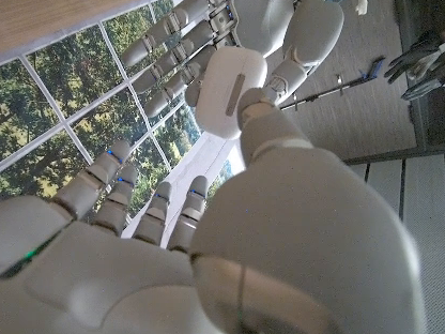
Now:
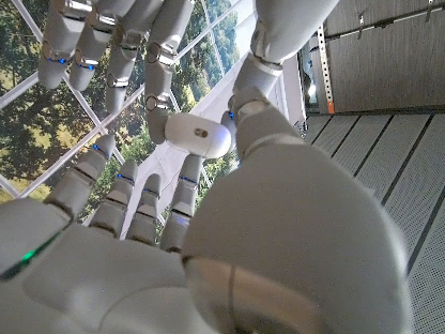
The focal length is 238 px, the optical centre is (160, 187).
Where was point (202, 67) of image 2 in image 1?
[183, 129]
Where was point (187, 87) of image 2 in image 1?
[173, 144]
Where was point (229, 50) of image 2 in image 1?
hidden
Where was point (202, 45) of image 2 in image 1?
[181, 112]
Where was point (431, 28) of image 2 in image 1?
[346, 99]
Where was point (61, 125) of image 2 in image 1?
[67, 177]
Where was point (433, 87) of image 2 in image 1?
[362, 141]
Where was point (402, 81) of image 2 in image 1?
[338, 139]
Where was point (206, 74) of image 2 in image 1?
[187, 134]
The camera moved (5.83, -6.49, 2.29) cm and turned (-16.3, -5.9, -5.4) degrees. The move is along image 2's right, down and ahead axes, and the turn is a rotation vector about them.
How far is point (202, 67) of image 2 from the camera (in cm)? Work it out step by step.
In image 1: (183, 129)
Lens distortion: small, but non-square pixels can throw off triangulation
Depth by eye ≈ 63.6 cm
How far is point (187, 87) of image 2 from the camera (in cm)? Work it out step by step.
In image 1: (173, 144)
Lens distortion: small, but non-square pixels can throw off triangulation
Depth by eye ≈ 61.8 cm
